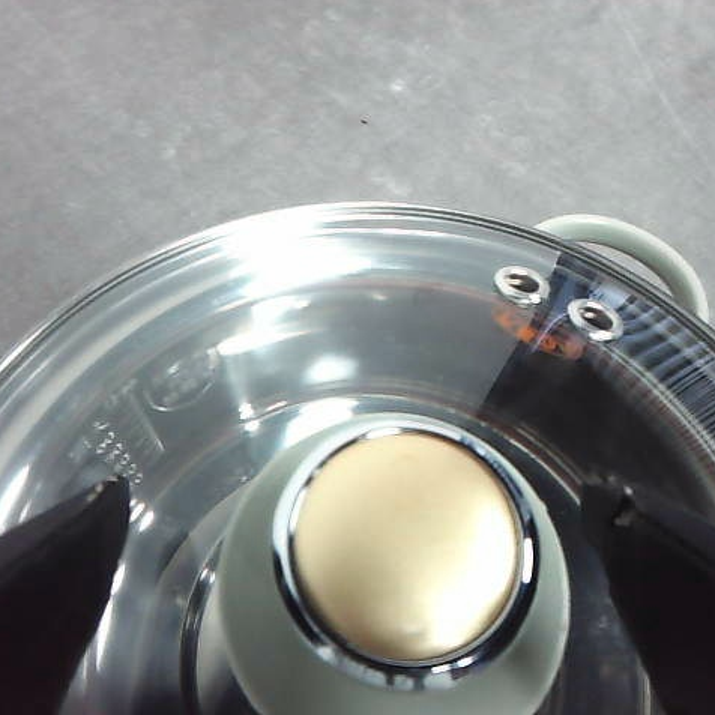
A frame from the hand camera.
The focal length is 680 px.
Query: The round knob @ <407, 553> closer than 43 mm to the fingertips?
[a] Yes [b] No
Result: a
